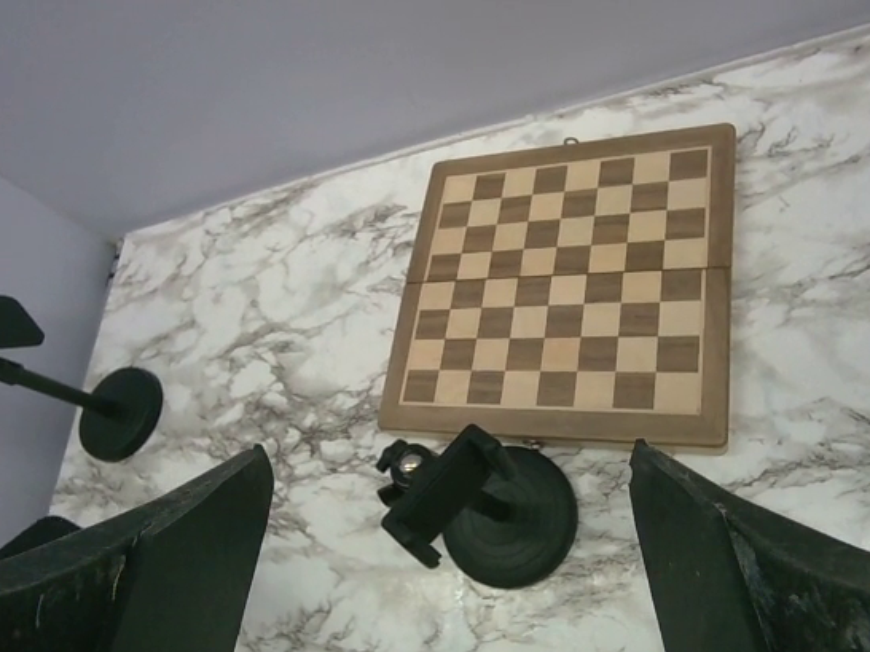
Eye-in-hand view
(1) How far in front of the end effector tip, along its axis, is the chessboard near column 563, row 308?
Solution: Around 30.5 centimeters
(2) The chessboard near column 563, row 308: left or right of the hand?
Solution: Right
